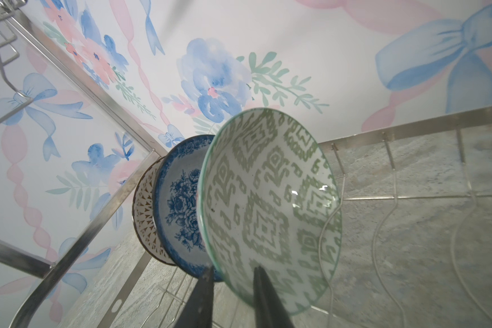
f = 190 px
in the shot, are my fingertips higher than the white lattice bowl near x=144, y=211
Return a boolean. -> False.
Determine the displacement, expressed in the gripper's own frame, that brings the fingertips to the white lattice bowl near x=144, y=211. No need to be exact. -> 89 mm left, 27 mm down and 83 mm forward.
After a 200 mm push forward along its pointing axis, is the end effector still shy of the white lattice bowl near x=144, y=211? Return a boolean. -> False
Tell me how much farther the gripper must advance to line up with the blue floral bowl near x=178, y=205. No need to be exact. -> Approximately 80 mm.
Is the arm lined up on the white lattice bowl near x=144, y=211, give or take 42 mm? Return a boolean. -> False
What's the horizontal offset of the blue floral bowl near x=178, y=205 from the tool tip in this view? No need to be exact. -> 54 mm left.
